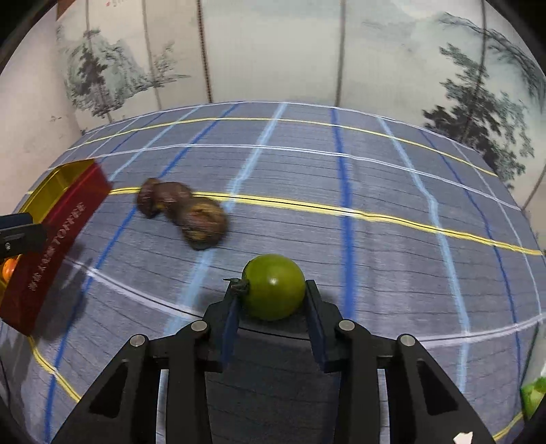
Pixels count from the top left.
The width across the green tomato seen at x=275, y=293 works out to 28 millimetres.
